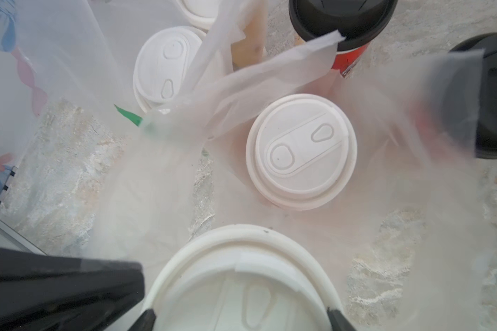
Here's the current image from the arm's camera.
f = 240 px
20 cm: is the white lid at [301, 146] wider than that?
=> no
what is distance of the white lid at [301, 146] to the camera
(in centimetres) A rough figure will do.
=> 20 cm
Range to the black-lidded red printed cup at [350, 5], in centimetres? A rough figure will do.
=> 19 cm
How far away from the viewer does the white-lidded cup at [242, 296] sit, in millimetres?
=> 96 mm
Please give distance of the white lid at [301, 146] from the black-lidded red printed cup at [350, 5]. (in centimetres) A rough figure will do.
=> 12 cm
